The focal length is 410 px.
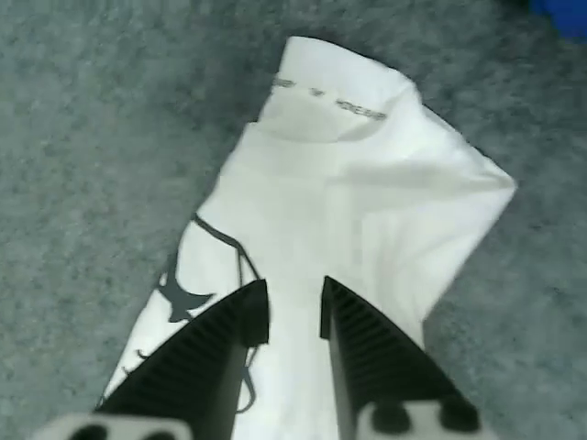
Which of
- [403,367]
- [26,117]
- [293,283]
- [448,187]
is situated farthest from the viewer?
[26,117]

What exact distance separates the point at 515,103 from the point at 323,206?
0.110 m

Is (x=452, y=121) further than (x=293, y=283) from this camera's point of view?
No

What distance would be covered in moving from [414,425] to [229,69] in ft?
0.689

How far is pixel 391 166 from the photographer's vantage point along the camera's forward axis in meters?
0.214

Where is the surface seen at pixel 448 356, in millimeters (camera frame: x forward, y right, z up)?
(226, 85, -73)

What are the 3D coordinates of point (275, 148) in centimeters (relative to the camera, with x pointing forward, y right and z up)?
(21.9, -0.9, 3.9)

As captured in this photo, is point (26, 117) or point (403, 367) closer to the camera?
point (403, 367)

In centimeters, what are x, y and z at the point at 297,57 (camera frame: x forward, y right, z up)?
(20.7, 0.3, 8.2)

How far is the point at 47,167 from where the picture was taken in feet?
0.847

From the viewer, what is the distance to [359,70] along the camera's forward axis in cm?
19.8

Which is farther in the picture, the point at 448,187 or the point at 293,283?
the point at 293,283

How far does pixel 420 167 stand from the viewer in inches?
8.36

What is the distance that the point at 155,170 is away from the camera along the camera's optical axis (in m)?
0.246

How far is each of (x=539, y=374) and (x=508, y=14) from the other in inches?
7.33

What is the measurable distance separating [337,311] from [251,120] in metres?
0.148

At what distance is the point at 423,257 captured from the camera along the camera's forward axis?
221 millimetres

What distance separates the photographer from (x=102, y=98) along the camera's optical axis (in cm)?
24.9

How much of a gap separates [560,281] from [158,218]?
223mm

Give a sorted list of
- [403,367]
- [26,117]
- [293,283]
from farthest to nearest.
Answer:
1. [26,117]
2. [293,283]
3. [403,367]

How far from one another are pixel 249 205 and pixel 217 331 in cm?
12.8

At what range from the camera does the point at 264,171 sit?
222mm

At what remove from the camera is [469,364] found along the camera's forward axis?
22.4 centimetres
